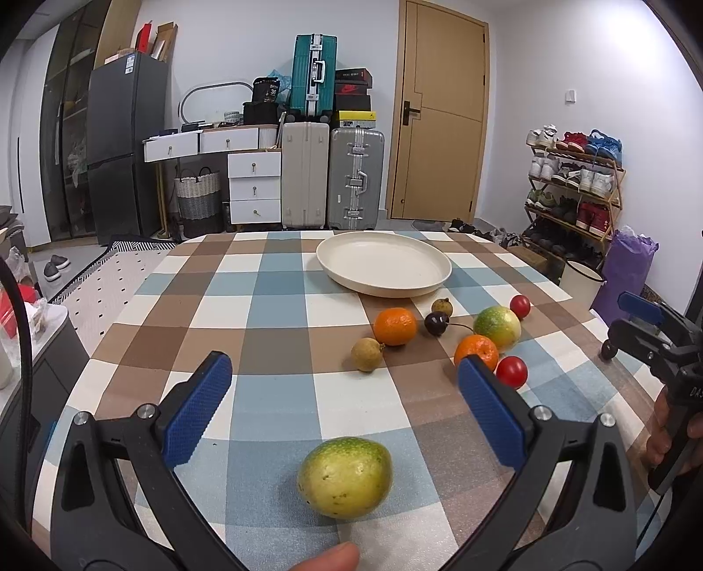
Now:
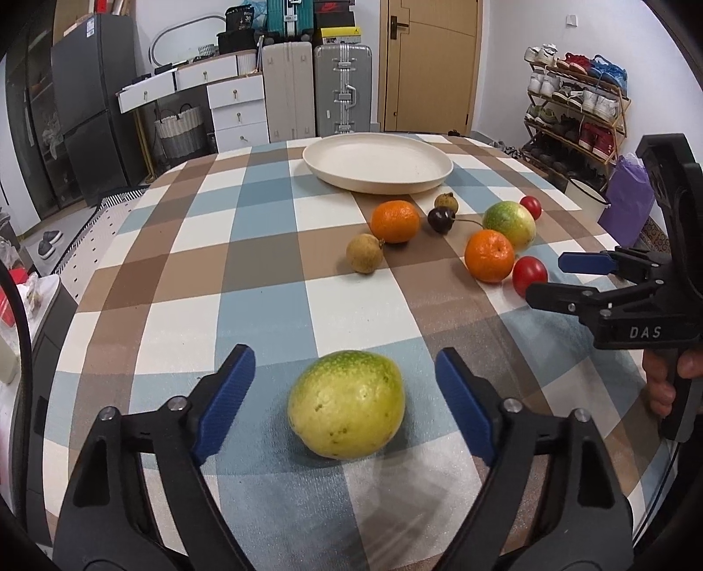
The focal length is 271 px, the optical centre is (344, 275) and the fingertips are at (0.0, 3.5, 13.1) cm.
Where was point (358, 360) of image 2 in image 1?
[358, 445]
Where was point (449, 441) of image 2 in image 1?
[430, 510]
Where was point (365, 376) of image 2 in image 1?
[363, 457]
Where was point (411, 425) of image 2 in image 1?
[397, 497]
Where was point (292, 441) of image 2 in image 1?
[296, 504]
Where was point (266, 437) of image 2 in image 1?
[273, 498]
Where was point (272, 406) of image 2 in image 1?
[280, 475]
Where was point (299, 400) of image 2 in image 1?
[310, 471]
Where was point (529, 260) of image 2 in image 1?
[511, 360]
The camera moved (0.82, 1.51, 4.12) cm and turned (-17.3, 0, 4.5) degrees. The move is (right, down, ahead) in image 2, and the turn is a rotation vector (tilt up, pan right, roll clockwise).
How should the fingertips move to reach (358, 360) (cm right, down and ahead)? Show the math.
Match in image 1: (358, 445)
Lens distortion: too large to triangulate
Depth ≈ 12.3 cm
Right of the camera ≈ 0.7 cm
Down from the camera ≈ 4.0 cm
Offset = (right, down, depth) - fingertips = (0.7, 4.0, 12.3) - (0.0, 3.5, 13.1) = (0.7, 0.5, -0.8) cm
Between the fingers? yes
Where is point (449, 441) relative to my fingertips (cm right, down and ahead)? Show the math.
Match in image 1: (430, 510)
Lens distortion: too large to triangulate
Depth ≈ 13.9 cm
Right of the camera ≈ 6.7 cm
Down from the camera ≈ 10.6 cm
Offset = (right, down, depth) - fingertips = (6.7, 10.6, 13.9) - (0.0, 3.5, 13.1) = (6.7, 7.1, 0.8) cm
Between the fingers? no
